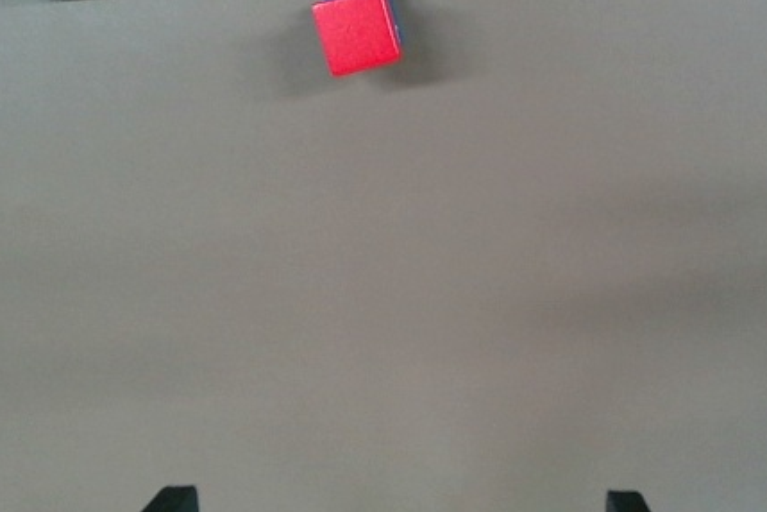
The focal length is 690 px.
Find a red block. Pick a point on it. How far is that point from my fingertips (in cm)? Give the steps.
Where the fingertips would meet: at (409, 509), depth ≈ 16.4 cm
Red block: at (358, 34), depth ≈ 48.7 cm
Forward = object depth − fingertip depth = 48.7 − 16.4 = 32.3 cm
Right of the fingertips ≈ -5.7 cm
Down from the fingertips ≈ -21.6 cm
Distance = √(forward² + right² + down²) = √(32.3² + (-5.7)² + (-21.6)²) = 39.3 cm
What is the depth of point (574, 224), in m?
0.612
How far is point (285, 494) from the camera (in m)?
0.680
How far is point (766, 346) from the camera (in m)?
0.657
